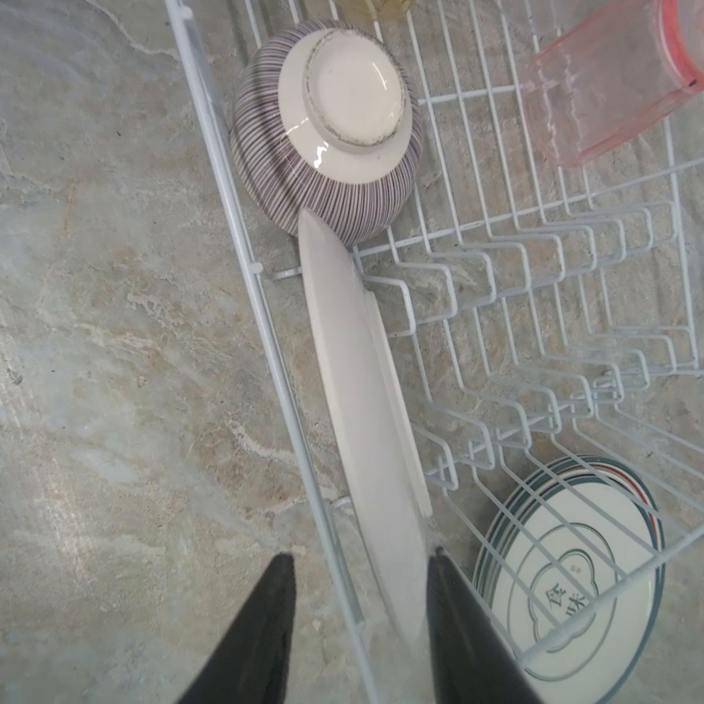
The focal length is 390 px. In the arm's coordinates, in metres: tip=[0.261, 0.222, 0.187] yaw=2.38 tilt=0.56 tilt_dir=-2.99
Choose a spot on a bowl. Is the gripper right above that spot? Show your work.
Bowl: at (326, 118)
Where the gripper would land: (260, 427)
Gap right in the picture ~ 0.020 m
Gap up in the picture ~ 0.149 m
Picture right, in the arm's axes = (cos(yaw), sin(yaw)) = (cos(2.38), sin(2.38)) = (-0.724, 0.690)
Picture up, in the arm's axes = (-sin(yaw), cos(yaw)) = (-0.690, -0.724)
Move = gap right * picture right + gap up * picture up = 0.020 * (-0.724, 0.690) + 0.149 * (-0.690, -0.724) = (-0.117, -0.094) m
New position = tip + move = (0.261, 0.222) + (-0.117, -0.094) = (0.144, 0.128) m
Length of the move = sqrt((-0.117)**2 + (-0.094)**2) = 0.150 m
Lined up (within 0.02 m)? 0.150 >= 0.02, so no
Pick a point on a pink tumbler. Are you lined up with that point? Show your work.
Pink tumbler: at (646, 52)
Where the gripper would land: (260, 427)
Gap right in the picture ~ 0.197 m
Gap up in the picture ~ 0.203 m
Picture right, in the arm's axes = (cos(yaw), sin(yaw)) = (cos(2.38), sin(2.38)) = (-0.724, 0.690)
Picture up, in the arm's axes = (-sin(yaw), cos(yaw)) = (-0.690, -0.724)
Move = gap right * picture right + gap up * picture up = 0.197 * (-0.724, 0.690) + 0.203 * (-0.690, -0.724) = (-0.283, -0.011) m
New position = tip + move = (0.261, 0.222) + (-0.283, -0.011) = (-0.022, 0.211) m
Length of the move = sqrt((-0.283)**2 + (-0.011)**2) = 0.283 m
Lined up (within 0.02 m)? 0.283 >= 0.02, so no
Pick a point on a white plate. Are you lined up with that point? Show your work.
White plate: at (576, 673)
Where the gripper would land: (260, 427)
Gap right in the picture ~ 0.250 m
Gap up in the picture ~ -0.206 m
Picture right, in the arm's axes = (cos(yaw), sin(yaw)) = (cos(2.38), sin(2.38)) = (-0.724, 0.690)
Picture up, in the arm's axes = (-sin(yaw), cos(yaw)) = (-0.690, -0.724)
Move = gap right * picture right + gap up * picture up = 0.250 * (-0.724, 0.690) + (-0.206) * (-0.690, -0.724) = (-0.039, 0.322) m
New position = tip + move = (0.261, 0.222) + (-0.039, 0.322) = (0.222, 0.544) m
Length of the move = sqrt((-0.039)**2 + 0.322**2) = 0.324 m
Lined up (within 0.02 m)? 0.324 >= 0.02, so no
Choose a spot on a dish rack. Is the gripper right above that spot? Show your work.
Dish rack: at (533, 270)
Where the gripper would land: (260, 427)
Gap right in the picture ~ 0.220 m
Gap up in the picture ~ 0.108 m
Picture right, in the arm's axes = (cos(yaw), sin(yaw)) = (cos(2.38), sin(2.38)) = (-0.724, 0.690)
Picture up, in the arm's axes = (-sin(yaw), cos(yaw)) = (-0.690, -0.724)
Move = gap right * picture right + gap up * picture up = 0.220 * (-0.724, 0.690) + 0.108 * (-0.690, -0.724) = (-0.234, 0.074) m
New position = tip + move = (0.261, 0.222) + (-0.234, 0.074) = (0.027, 0.296) m
Length of the move = sqrt((-0.234)**2 + 0.074**2) = 0.245 m
Lined up (within 0.02 m)? 0.245 >= 0.02, so no
